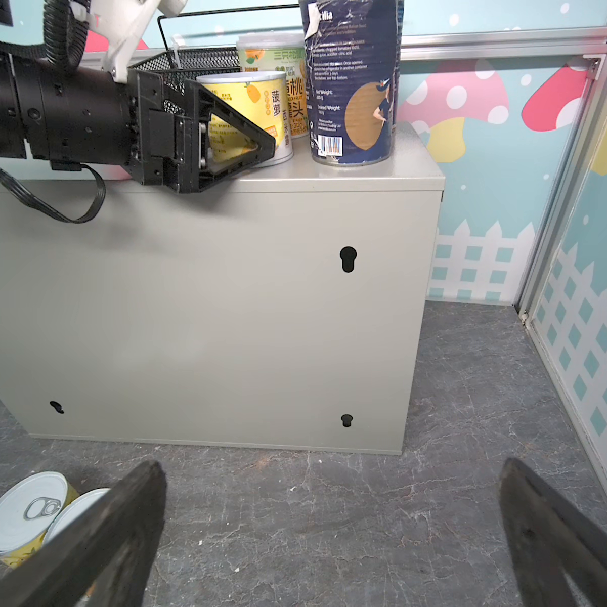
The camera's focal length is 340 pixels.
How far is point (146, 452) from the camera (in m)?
0.469
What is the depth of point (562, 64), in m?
0.516
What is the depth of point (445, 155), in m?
0.609
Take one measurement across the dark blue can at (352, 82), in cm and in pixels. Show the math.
Real size ≈ 6.8 cm
Edge pixels: (307, 82), (394, 82)
Size in pixels = 394 - 307 = 87 px
